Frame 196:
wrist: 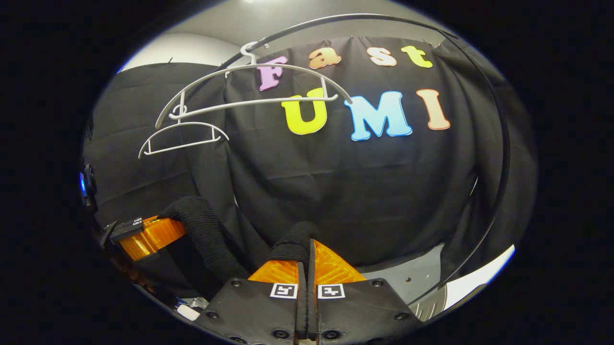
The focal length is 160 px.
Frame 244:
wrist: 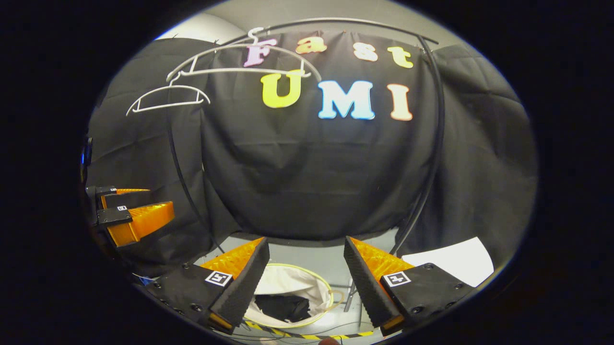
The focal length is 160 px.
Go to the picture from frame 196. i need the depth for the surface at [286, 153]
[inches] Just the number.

33.5

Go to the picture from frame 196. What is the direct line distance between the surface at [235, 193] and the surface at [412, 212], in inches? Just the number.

44.7

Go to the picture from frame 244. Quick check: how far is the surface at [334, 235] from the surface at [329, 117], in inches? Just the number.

37.1

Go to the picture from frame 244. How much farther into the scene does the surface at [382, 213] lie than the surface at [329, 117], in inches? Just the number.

9.3

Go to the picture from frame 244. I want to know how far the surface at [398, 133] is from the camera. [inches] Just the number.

30.9

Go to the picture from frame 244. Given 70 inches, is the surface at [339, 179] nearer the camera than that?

yes

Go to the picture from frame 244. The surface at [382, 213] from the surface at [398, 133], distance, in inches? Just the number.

26.4

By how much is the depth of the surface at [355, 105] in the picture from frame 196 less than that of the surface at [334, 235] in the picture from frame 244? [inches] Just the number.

15.1

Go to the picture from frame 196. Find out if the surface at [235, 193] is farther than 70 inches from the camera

no

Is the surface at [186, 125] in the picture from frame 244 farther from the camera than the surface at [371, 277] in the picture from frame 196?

no

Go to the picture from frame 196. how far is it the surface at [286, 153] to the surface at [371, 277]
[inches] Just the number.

46.3

